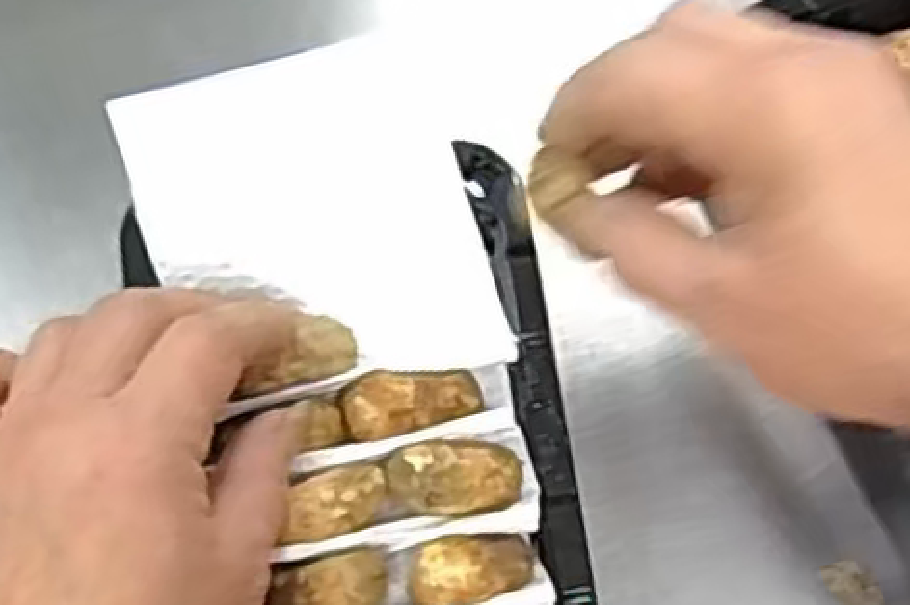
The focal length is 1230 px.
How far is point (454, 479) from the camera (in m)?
0.347
